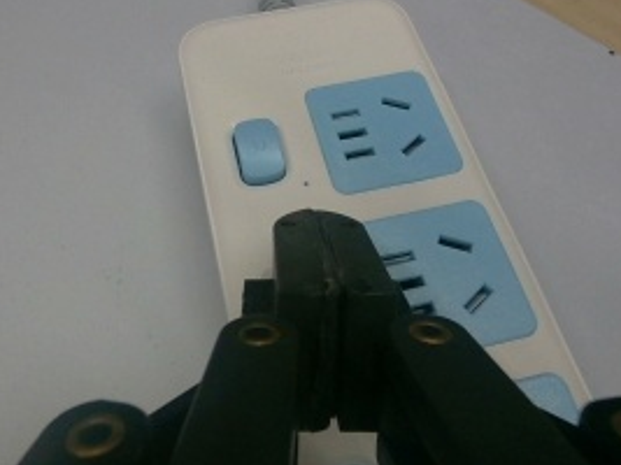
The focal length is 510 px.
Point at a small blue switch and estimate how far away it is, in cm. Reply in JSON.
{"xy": [257, 142], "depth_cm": 12.8}
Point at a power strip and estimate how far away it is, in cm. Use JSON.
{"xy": [329, 133], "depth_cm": 13.1}
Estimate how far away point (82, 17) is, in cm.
19.4
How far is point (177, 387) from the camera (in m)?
0.132
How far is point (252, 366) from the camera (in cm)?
6.4
